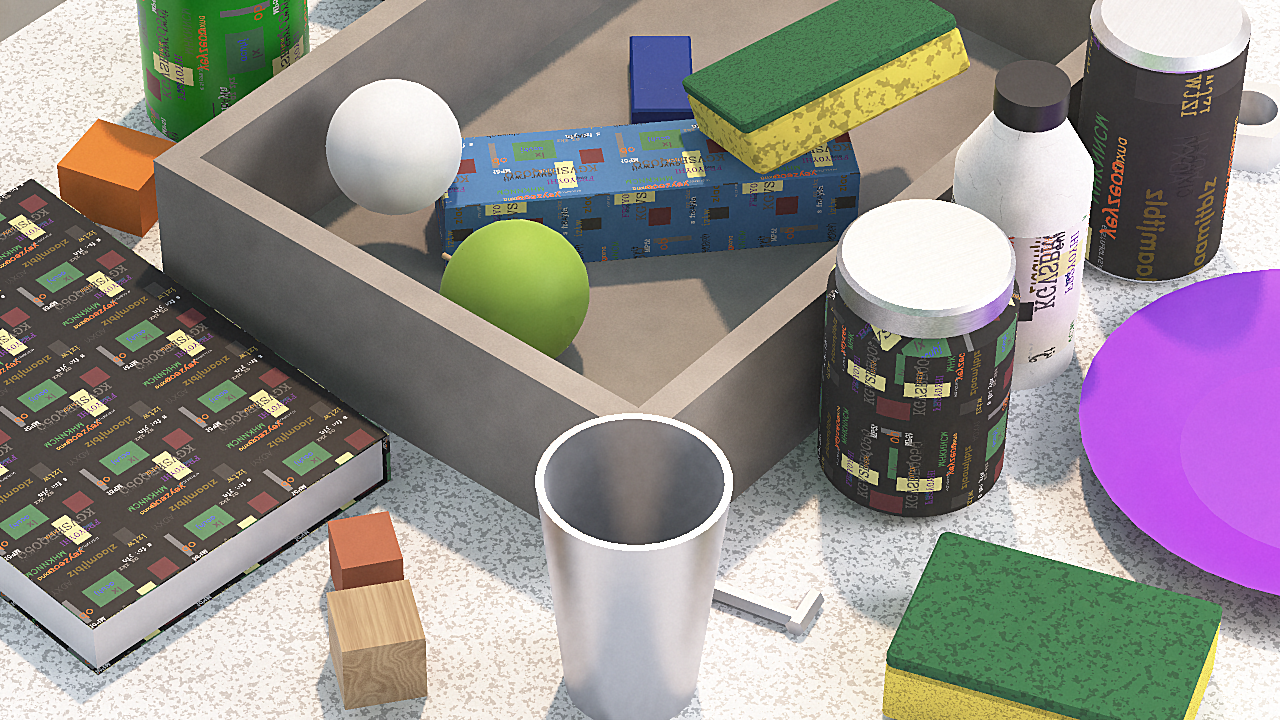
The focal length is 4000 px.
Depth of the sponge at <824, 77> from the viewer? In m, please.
1.66 meters
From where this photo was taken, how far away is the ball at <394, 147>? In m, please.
1.64 meters
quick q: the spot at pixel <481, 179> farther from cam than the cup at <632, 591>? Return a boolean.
true
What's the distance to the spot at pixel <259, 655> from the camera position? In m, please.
1.54 meters
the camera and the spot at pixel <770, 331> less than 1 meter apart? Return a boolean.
false
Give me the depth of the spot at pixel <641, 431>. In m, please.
1.49 meters
